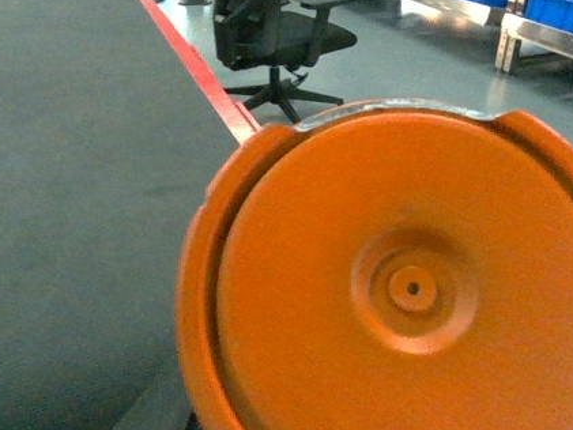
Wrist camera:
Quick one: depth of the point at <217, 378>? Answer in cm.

6.9 cm

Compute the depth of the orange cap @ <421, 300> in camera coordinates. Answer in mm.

70 mm

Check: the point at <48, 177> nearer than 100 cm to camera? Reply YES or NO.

YES

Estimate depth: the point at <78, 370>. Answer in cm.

38.3 cm

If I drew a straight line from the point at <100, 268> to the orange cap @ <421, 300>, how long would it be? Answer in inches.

16.4 in

